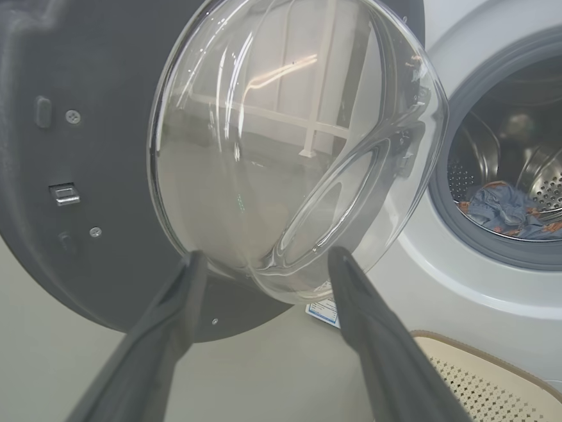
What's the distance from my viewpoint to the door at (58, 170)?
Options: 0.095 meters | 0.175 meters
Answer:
0.175 meters
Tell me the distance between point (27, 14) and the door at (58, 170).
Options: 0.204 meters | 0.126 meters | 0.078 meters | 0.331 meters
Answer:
0.078 meters
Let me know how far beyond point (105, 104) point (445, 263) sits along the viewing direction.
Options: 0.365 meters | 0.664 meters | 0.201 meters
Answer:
0.365 meters
